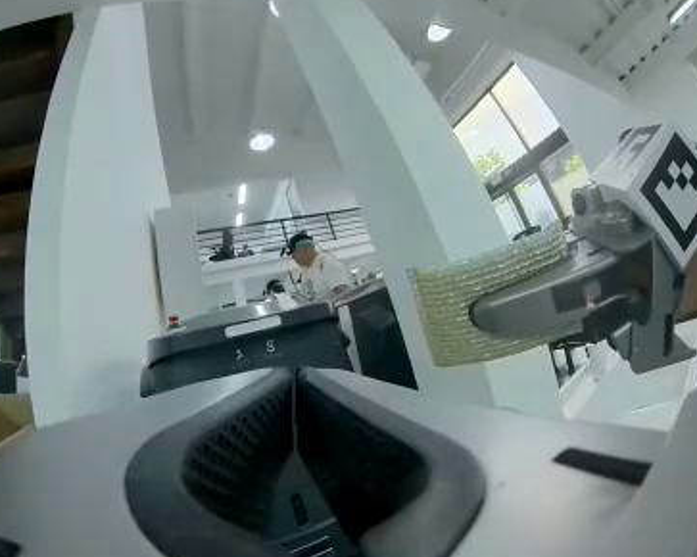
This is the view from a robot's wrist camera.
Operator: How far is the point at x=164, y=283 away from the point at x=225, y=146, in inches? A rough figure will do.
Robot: 137 in
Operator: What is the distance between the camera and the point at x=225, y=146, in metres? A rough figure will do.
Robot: 4.13 m
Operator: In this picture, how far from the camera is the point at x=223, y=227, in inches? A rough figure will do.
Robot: 201 in
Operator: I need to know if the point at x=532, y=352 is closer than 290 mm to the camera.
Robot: No
